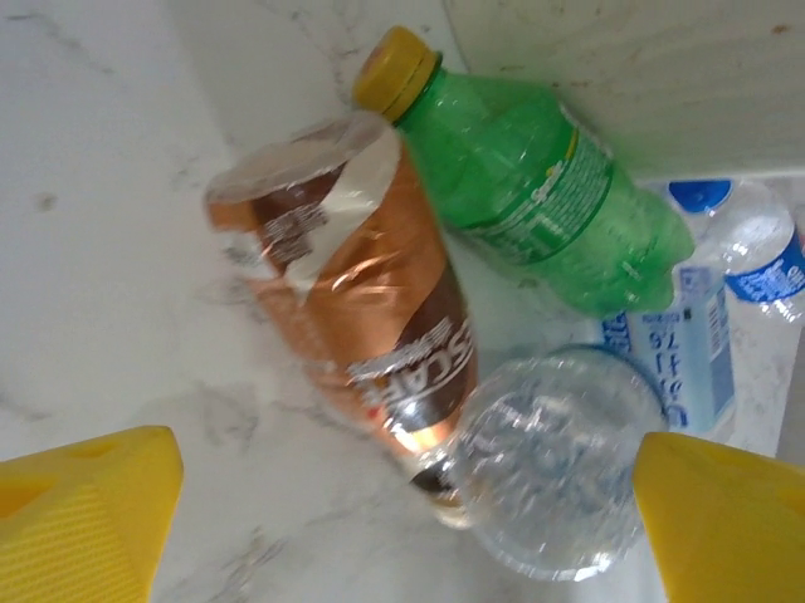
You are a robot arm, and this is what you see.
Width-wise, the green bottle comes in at 2.2 inches.
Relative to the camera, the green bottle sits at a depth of 6.7 inches.
